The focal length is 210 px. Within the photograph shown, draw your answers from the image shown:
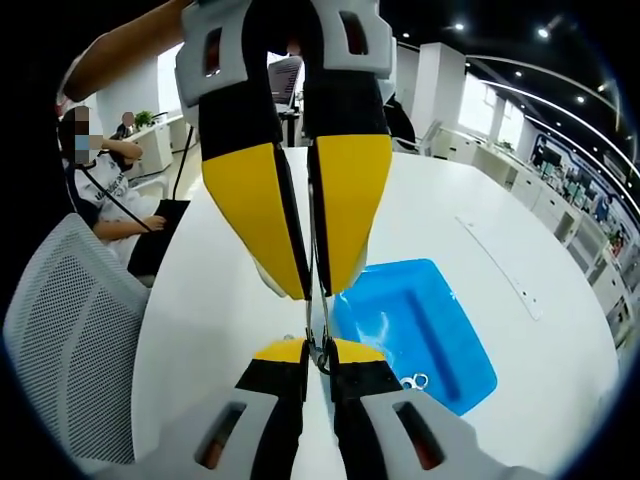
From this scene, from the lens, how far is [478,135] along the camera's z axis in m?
3.303

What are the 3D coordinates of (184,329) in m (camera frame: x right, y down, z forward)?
(-0.153, 0.094, 0.185)

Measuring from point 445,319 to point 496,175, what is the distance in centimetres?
313.8

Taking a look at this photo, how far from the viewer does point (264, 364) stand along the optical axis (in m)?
0.076

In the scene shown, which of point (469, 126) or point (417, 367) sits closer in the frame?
point (417, 367)

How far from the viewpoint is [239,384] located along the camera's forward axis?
0.061 meters

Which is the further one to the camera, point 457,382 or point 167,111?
point 167,111

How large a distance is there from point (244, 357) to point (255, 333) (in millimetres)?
29

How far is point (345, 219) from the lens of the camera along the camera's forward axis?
58mm

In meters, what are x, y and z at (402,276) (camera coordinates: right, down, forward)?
(0.092, 0.036, 0.229)

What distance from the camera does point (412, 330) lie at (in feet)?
0.684

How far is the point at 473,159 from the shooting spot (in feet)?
7.203

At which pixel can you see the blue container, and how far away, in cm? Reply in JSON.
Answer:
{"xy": [420, 331], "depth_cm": 20.7}

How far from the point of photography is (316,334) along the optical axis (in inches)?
8.00

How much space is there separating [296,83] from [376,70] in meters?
0.807

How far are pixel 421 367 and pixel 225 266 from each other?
266 millimetres

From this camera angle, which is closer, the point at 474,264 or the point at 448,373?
the point at 448,373

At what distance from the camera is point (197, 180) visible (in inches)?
82.70
